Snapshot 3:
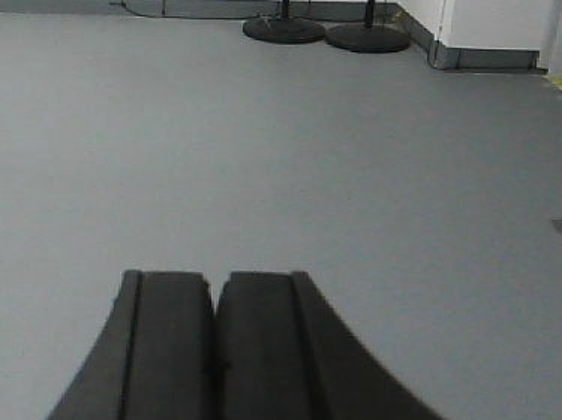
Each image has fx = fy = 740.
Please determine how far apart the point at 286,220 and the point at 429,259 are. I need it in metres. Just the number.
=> 0.37
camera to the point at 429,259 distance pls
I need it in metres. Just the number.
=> 1.87
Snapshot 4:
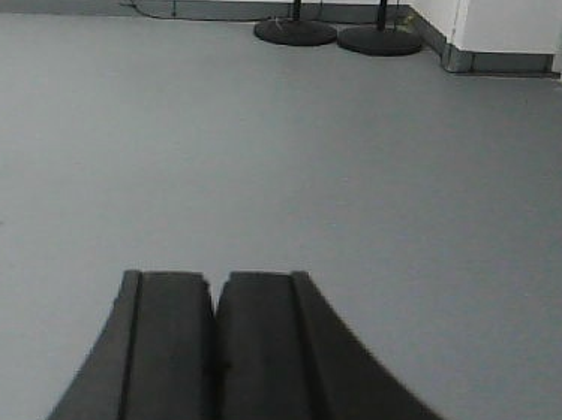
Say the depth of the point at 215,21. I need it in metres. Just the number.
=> 3.67
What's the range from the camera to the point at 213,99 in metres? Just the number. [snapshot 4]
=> 2.72
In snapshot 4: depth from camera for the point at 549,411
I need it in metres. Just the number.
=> 1.46
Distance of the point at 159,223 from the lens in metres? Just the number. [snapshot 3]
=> 1.91
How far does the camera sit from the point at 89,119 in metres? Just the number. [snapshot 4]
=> 2.47
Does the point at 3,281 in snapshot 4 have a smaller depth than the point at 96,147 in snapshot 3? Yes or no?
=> Yes.
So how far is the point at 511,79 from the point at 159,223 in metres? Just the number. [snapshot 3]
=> 1.84
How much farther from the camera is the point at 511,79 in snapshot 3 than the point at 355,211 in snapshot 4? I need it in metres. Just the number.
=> 1.07
